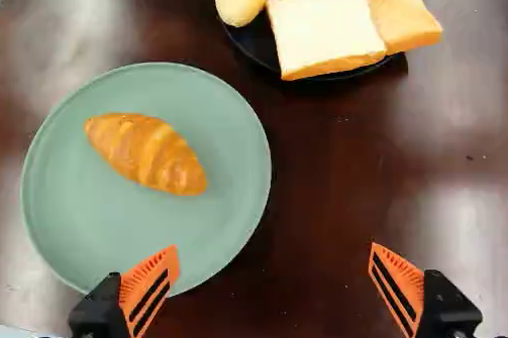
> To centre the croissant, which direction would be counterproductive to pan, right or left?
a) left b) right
b)
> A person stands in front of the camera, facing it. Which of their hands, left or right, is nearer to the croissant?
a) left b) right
b)
